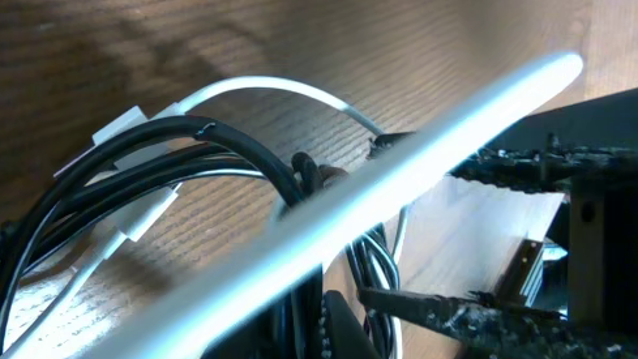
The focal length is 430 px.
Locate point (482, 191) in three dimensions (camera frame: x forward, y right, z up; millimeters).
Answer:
(373, 139, -10)

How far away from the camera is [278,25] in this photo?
0.150 m

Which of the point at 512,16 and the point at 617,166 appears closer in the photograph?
the point at 617,166

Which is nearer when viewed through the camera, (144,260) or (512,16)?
(144,260)

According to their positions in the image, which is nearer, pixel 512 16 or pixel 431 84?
pixel 431 84

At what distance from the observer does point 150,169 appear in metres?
0.104

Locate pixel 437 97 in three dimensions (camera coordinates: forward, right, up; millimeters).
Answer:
(271, 74, 52)

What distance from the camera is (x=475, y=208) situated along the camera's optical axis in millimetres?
366

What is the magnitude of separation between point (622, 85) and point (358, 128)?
0.756m

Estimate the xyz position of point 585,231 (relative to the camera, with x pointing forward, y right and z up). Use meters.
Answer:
(0.142, 0.085, -0.017)

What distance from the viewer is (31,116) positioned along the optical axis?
0.302 feet

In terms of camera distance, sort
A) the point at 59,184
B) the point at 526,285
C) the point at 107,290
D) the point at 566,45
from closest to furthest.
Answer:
1. the point at 59,184
2. the point at 107,290
3. the point at 526,285
4. the point at 566,45

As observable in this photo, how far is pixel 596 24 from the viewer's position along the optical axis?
0.720 meters

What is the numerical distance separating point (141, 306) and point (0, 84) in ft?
0.232

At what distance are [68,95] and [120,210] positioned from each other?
0.031m

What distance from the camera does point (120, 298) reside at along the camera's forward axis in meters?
0.117

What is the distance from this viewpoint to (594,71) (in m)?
0.757

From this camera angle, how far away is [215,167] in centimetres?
11.2

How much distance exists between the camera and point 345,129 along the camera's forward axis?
19.3 cm

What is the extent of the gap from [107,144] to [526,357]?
0.353 ft

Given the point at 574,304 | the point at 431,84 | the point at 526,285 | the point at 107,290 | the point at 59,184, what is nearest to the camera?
the point at 59,184

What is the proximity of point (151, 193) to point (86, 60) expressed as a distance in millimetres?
37

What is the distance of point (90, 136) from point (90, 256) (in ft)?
0.101
